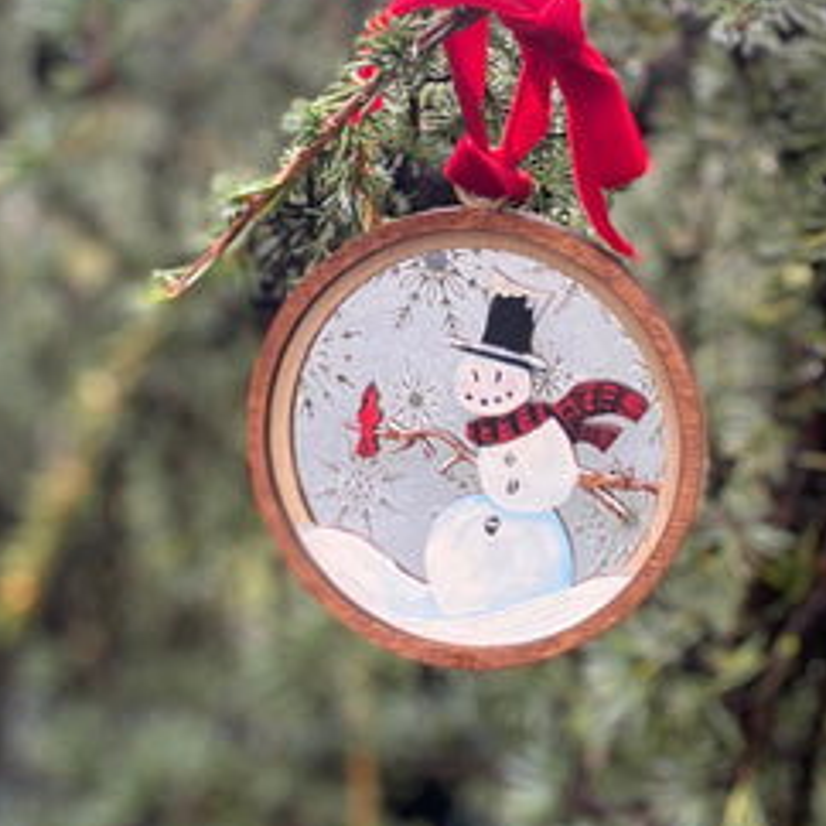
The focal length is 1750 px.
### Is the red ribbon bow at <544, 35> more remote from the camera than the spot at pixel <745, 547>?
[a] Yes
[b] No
b

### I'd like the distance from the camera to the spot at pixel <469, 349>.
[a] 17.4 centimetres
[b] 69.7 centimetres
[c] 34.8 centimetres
c

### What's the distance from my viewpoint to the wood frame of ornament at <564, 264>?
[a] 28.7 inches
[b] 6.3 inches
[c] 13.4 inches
c

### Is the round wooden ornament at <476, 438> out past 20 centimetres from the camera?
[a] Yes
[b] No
a

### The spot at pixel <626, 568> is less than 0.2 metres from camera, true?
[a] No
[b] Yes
a

